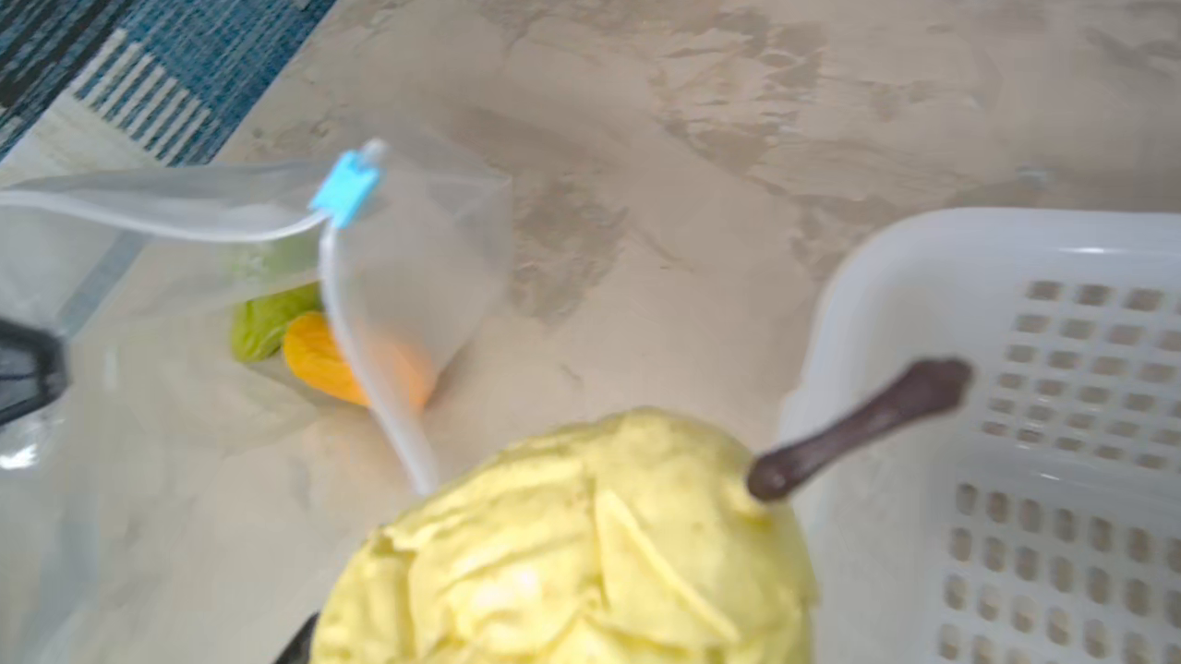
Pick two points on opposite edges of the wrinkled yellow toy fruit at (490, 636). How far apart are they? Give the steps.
Real span ≈ 5.3 cm
Endpoints: (314, 636), (811, 636)
Span in the image = 811 − 314 = 497 px
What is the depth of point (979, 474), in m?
0.237
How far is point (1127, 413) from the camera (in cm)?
19.3
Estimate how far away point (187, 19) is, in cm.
59.5
